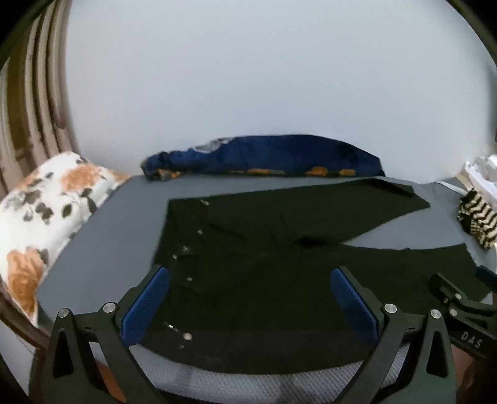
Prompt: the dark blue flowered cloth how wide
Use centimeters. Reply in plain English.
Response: Best guess: 11.8 centimetres.

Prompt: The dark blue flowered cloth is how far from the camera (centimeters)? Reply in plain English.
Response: It's about 53.1 centimetres away.

